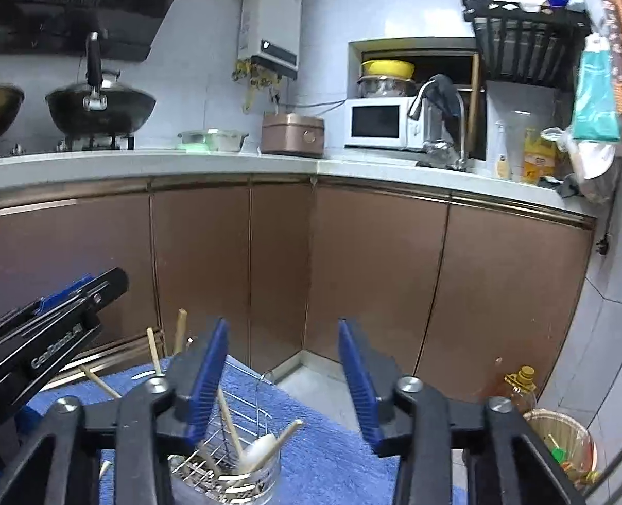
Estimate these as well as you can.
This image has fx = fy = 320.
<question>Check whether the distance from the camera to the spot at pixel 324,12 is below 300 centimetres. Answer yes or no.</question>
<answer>yes</answer>
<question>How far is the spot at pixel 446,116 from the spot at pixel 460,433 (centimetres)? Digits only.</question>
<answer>139.4</answer>
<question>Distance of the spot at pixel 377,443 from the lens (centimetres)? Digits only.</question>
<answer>7.4</answer>
